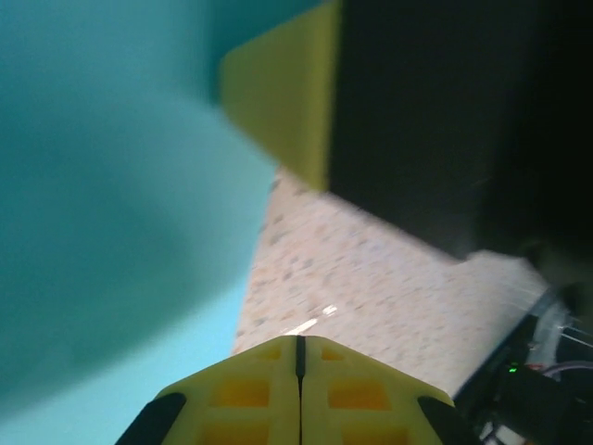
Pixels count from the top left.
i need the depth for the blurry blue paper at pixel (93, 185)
8.0 cm

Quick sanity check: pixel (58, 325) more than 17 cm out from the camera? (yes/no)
no

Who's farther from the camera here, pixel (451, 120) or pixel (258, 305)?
pixel (258, 305)

